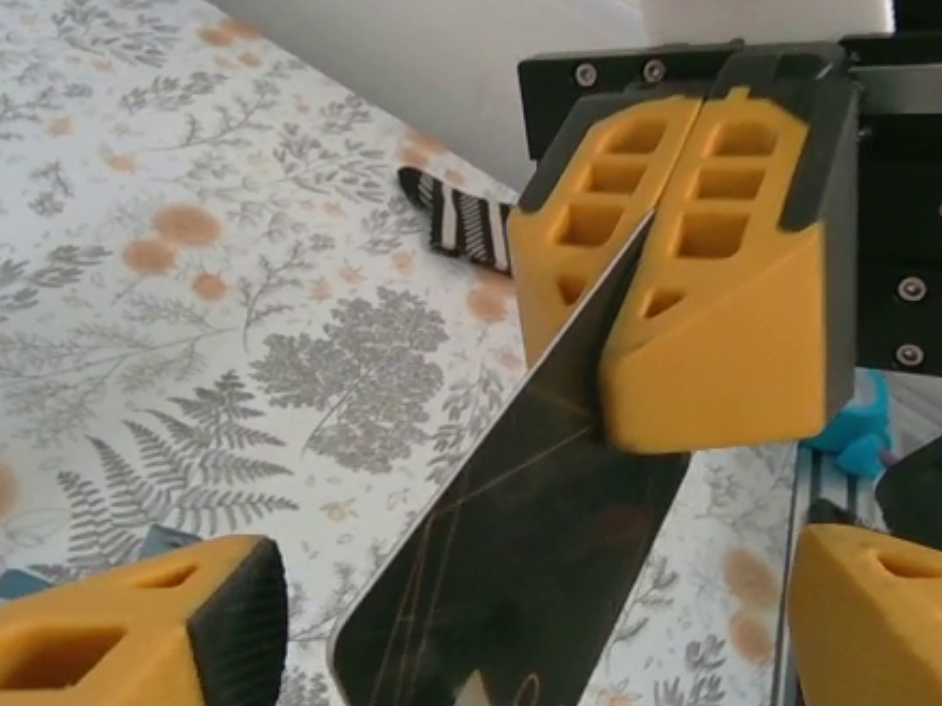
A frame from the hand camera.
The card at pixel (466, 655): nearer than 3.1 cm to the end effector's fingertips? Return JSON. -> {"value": true}
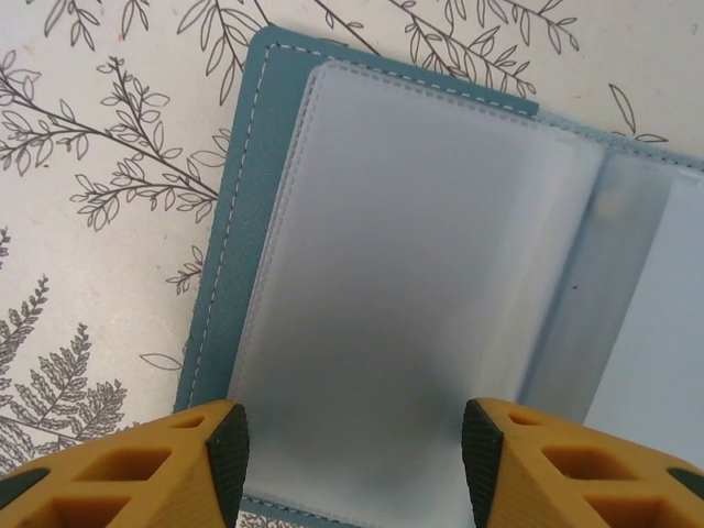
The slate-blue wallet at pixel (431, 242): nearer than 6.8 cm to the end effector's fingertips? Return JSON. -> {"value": true}
